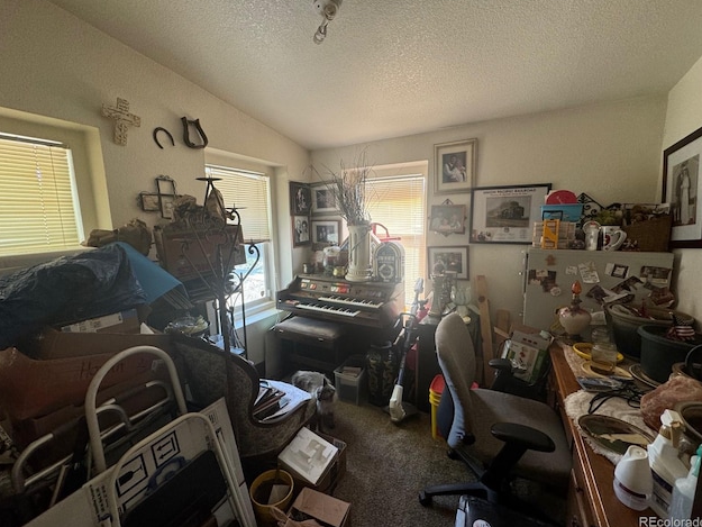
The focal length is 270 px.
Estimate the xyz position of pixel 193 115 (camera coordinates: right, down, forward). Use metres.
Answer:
(-1.06, -1.01, 1.83)

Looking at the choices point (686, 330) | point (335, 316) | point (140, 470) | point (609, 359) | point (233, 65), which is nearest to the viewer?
point (140, 470)

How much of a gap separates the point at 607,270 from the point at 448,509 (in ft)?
4.86

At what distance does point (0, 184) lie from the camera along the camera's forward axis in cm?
124

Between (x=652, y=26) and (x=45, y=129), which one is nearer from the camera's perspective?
(x=652, y=26)

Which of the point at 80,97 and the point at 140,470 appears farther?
the point at 80,97

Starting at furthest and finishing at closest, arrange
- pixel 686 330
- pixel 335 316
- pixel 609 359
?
pixel 335 316
pixel 609 359
pixel 686 330

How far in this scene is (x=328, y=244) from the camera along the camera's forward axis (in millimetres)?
2893

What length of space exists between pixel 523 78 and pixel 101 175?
7.90 feet

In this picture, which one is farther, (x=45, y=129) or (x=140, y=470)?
(x=45, y=129)

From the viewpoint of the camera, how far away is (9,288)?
0.87m

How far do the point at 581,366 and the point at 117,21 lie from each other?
2.76 meters

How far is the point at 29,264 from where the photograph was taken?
130 centimetres

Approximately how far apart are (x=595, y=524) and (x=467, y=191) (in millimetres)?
1983

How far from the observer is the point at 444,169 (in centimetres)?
225

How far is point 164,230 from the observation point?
59.9 inches

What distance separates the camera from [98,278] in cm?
94

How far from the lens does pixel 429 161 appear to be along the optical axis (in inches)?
91.1

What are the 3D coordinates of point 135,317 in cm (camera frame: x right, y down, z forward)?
(-90, 22, 114)

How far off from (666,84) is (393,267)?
1.90 m

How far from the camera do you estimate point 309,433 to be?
145 cm

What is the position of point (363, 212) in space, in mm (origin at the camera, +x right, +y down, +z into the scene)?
(110, -444, 2349)

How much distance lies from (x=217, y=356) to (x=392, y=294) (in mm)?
1428
